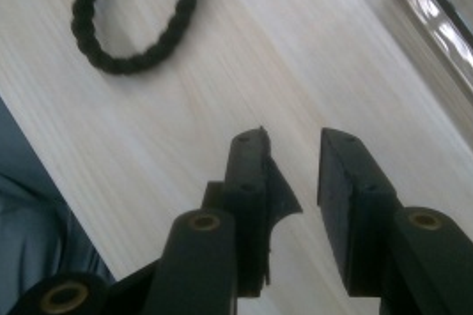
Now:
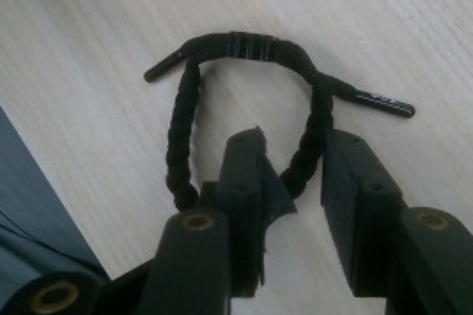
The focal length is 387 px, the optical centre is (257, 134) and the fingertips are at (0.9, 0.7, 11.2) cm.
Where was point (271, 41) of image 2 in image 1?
out of view
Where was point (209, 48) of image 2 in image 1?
out of view
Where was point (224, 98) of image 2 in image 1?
out of view
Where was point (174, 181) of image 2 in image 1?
[83, 44]
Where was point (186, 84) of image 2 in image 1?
out of view
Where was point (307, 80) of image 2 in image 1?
out of view
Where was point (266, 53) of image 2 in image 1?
out of view
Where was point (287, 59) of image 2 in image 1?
out of view
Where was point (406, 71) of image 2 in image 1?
out of view
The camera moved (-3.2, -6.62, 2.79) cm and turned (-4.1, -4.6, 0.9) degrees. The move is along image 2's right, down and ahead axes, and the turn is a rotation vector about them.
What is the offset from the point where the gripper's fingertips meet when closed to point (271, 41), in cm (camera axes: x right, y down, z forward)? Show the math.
Match in image 1: out of view, so can't triangulate
Depth by eye ~ 12.1 cm
Right of the camera = (x - centre x) * depth / focal length = (271 - 257) * 12.1 / 387 = 0.4 cm
Down from the camera = (y - centre y) * depth / focal length = (41 - 134) * 12.1 / 387 = -2.9 cm
Offset = (right, down, depth) - fingertips = (0.4, -2.9, 12.1) - (0.9, 0.7, 11.2) = (-0.5, -3.6, 0.9) cm
Between the fingers? no
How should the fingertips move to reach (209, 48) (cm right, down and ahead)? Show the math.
Match in image 1: out of view, so can't triangulate
Depth by eye ~ 12.5 cm
Right of the camera = (x - centre x) * depth / focal length = (209 - 257) * 12.5 / 387 = -1.6 cm
Down from the camera = (y - centre y) * depth / focal length = (48 - 134) * 12.5 / 387 = -2.8 cm
Offset = (right, down, depth) - fingertips = (-1.6, -2.8, 12.5) - (0.9, 0.7, 11.2) = (-2.5, -3.5, 1.3) cm
Between the fingers? no
